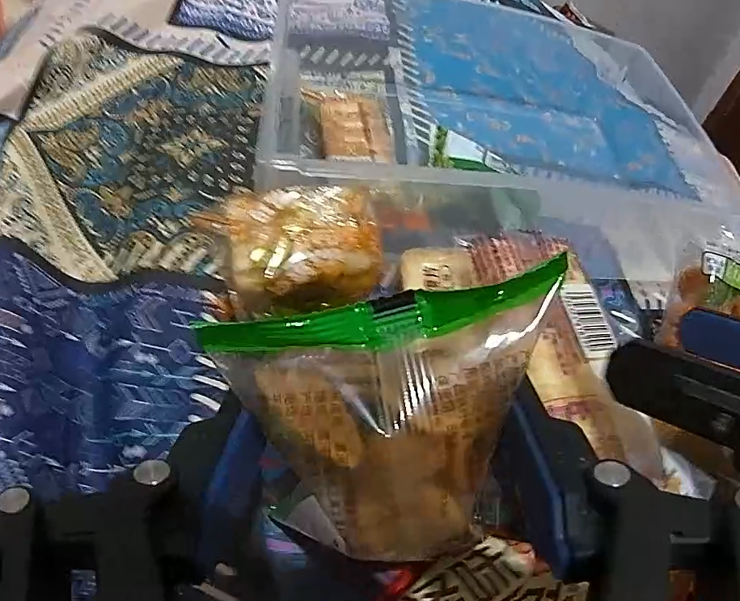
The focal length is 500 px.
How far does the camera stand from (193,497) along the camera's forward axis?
0.07m

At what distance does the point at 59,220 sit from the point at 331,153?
142mm

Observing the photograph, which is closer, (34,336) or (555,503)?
(555,503)

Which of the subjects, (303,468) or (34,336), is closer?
(303,468)

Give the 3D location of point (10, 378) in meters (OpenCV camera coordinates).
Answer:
(-0.130, 0.032, 0.144)

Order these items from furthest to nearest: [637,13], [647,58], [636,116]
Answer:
[637,13] > [636,116] > [647,58]

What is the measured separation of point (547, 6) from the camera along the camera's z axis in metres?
0.52

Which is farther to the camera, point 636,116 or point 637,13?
point 637,13

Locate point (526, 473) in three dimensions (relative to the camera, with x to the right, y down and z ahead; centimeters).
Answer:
(2.9, 3.3, 8.6)

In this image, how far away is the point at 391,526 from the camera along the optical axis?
0.363ft

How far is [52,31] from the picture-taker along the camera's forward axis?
0.27m

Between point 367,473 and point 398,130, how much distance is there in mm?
226

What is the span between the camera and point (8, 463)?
0.12 meters

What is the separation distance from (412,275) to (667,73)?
2.04m

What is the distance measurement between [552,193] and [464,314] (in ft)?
0.34

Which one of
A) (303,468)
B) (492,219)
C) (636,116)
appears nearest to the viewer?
(303,468)

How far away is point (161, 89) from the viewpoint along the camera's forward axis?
0.27m

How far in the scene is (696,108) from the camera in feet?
5.78

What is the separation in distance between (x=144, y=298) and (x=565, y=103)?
32.4 centimetres

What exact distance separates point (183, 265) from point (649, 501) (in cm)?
19.5

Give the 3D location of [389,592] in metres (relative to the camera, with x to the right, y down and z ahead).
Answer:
(0.005, 0.093, 0.138)

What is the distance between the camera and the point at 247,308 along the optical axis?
14.8cm

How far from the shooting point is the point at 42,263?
0.19m
